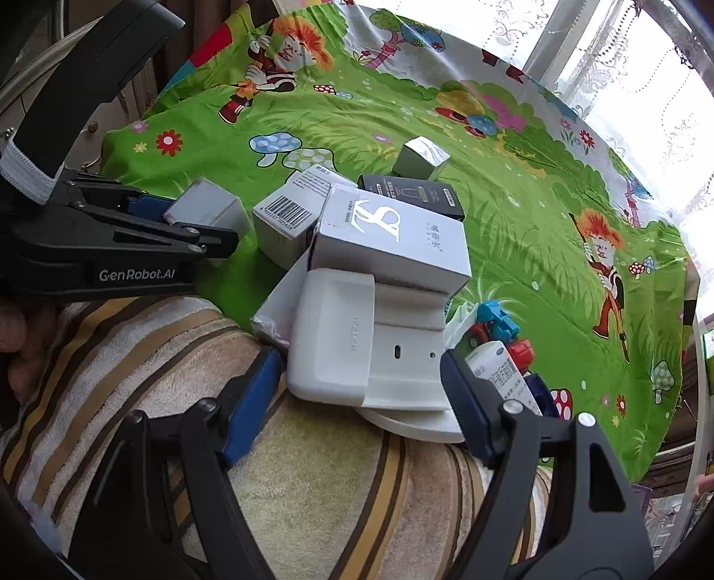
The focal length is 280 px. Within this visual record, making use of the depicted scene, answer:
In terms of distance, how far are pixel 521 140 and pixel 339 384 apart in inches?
19.78

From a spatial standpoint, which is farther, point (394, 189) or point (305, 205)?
point (394, 189)

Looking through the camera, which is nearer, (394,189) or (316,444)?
(316,444)

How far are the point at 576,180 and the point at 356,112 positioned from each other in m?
0.41

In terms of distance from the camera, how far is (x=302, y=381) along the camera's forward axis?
0.10 metres

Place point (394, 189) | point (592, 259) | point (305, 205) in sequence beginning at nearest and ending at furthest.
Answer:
point (305, 205) < point (394, 189) < point (592, 259)

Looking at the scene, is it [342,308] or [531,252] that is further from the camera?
[531,252]

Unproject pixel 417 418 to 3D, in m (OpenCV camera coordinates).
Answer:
(0.026, 0.066, 0.115)

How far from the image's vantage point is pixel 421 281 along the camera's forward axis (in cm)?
14.1

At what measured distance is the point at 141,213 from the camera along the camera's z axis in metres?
0.13

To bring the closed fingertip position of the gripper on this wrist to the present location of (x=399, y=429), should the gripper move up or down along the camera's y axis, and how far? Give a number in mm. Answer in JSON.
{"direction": "down", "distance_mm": 32}

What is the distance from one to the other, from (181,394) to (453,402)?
0.10 m

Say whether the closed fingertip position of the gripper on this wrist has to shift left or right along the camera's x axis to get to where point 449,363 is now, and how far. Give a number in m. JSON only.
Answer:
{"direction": "right", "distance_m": 0.034}

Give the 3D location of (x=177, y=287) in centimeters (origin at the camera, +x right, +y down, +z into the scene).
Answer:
(-7.4, 0.4, 9.2)

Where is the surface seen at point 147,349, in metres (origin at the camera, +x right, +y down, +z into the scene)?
(-0.090, 0.031, 0.087)

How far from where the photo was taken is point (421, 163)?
247 mm

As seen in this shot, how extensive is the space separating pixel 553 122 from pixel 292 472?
2.086 feet

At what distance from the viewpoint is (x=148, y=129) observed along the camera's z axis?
191mm

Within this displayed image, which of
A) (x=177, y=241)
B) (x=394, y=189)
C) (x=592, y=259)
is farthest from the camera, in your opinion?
(x=592, y=259)

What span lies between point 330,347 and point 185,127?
0.27 meters

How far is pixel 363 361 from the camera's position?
0.372 ft

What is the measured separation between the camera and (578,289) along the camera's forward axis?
10.41 inches

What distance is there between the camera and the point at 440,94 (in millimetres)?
397

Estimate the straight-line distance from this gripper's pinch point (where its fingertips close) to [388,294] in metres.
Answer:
0.03

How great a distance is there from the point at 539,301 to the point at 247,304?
0.863ft

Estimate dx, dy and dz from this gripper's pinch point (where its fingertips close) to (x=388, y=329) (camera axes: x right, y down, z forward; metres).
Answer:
(0.014, -0.008, 0.019)

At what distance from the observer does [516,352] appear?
164mm
